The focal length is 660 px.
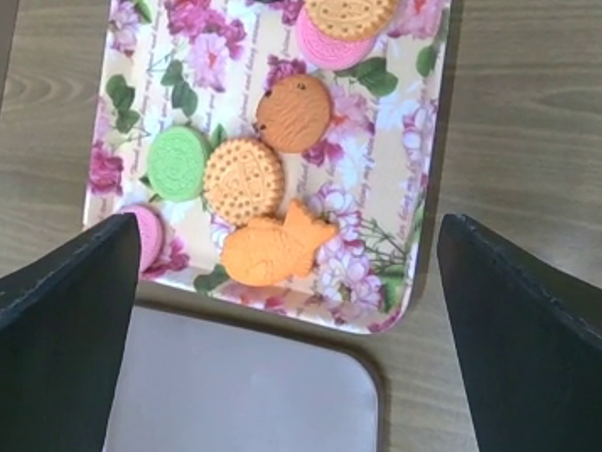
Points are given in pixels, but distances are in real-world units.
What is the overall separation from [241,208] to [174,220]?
5.7cm

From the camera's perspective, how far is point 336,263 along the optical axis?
34.4 centimetres

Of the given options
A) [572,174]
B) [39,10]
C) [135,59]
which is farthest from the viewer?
[39,10]

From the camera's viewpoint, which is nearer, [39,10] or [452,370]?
[452,370]

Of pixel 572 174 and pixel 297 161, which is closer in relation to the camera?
pixel 572 174

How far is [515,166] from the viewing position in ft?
0.996

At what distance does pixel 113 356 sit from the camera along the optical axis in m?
0.133

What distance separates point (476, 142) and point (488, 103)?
19 mm

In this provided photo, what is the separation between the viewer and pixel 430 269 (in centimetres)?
32.4

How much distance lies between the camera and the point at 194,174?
37.4 centimetres

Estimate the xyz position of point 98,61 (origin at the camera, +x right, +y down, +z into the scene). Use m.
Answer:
(-0.134, -0.109, 0.425)

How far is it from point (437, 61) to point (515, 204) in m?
0.075

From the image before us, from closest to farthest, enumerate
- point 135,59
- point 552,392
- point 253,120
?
1. point 552,392
2. point 253,120
3. point 135,59

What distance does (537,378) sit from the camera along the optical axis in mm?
101

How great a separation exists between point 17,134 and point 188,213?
16.6 cm

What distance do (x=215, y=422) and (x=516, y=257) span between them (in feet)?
0.980

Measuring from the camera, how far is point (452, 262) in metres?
0.144

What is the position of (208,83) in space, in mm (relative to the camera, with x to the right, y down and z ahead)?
(-54, -83, 377)

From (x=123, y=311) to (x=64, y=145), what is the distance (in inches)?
13.13

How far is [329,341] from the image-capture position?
1.147 feet

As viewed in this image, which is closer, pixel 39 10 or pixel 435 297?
pixel 435 297

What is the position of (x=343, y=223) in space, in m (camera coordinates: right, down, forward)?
(0.021, -0.002, 0.341)

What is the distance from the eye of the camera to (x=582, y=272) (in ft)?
0.958
